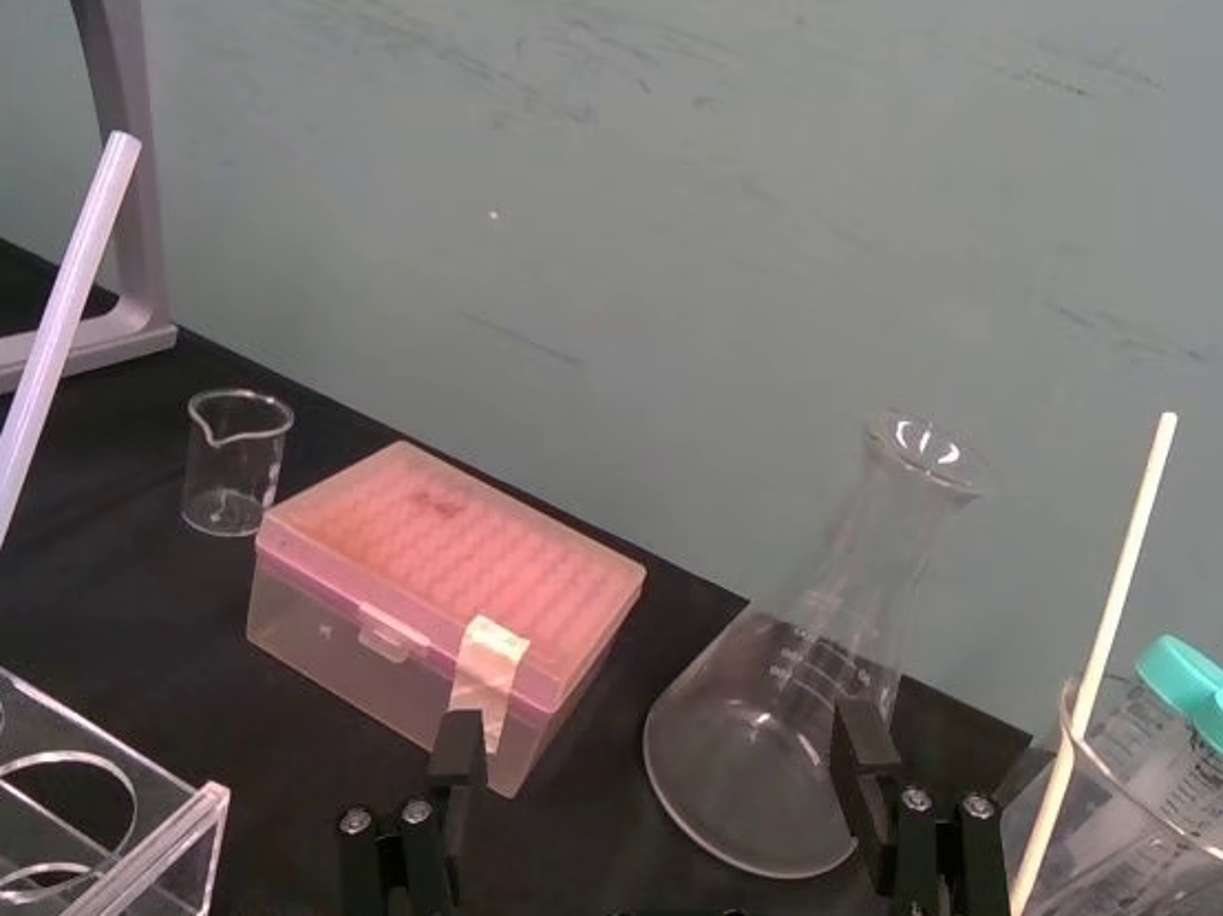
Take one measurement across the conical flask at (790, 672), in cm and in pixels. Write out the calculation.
Physical span: about 15.6 cm
Endpoints: (722, 859), (885, 413)
Apparent span = sqrt((885 - 722)^2 + (859 - 413)^2) = 475 px
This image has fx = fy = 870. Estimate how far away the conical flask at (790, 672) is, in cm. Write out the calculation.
Distance from the camera = focal length * physical span / apparent span = 870 * 15.6 / 475 = 28.6 cm
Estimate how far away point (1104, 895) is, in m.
0.255
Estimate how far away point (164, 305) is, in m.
0.456
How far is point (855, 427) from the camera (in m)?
0.655
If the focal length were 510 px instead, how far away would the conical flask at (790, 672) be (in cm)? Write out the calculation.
Distance from the camera = focal length * physical span / apparent span = 510 * 15.6 / 475 = 16.7 cm
